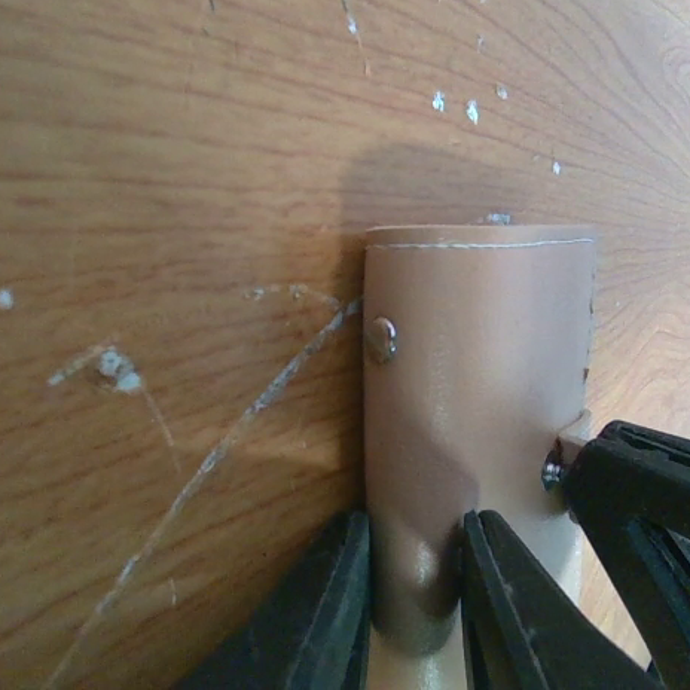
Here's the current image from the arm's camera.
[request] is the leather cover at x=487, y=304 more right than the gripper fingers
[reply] yes
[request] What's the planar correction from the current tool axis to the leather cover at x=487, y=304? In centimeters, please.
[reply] right: 1.1 cm, up: 3.8 cm
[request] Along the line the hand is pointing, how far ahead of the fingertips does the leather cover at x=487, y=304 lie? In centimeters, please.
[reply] 1.2 cm
